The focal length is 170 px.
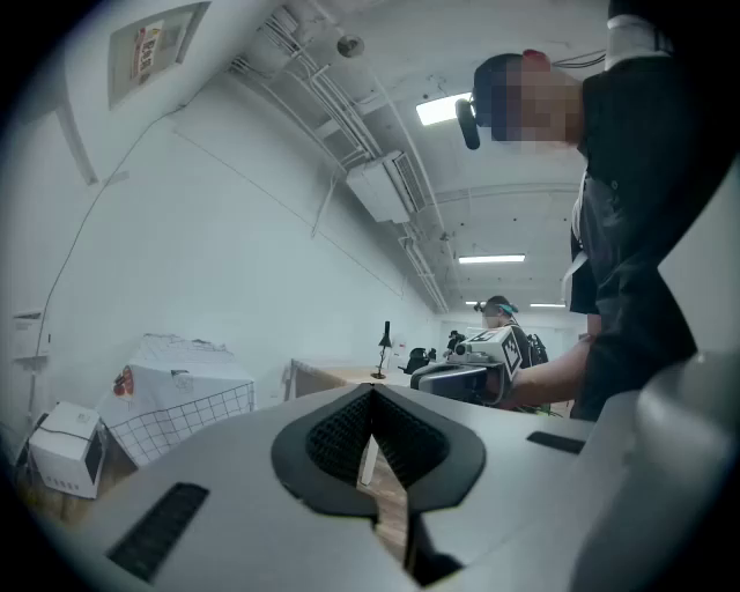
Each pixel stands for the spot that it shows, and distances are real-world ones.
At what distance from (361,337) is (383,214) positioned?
6.254 feet

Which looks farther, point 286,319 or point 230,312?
point 286,319

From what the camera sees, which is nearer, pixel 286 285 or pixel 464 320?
pixel 286 285

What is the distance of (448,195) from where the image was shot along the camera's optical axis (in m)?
2.501

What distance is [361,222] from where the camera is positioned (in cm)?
261.8

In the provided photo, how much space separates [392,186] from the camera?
1926 millimetres

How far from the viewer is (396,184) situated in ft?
6.326

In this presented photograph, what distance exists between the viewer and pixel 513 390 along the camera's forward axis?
0.214m

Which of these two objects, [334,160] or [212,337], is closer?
[212,337]

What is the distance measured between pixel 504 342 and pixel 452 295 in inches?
277.52

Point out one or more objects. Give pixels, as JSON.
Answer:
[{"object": "tablecloth", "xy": [186, 389]}]

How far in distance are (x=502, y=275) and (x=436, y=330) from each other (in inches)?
123.41

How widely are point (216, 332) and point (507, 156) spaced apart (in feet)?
12.006

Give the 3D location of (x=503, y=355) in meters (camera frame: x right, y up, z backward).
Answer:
(0.195, -0.085, -0.208)

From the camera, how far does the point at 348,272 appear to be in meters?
2.411

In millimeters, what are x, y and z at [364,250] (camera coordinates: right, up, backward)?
(-57, 740, -2725)

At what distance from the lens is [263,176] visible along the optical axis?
128.4 cm

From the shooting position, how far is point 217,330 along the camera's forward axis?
1084 millimetres
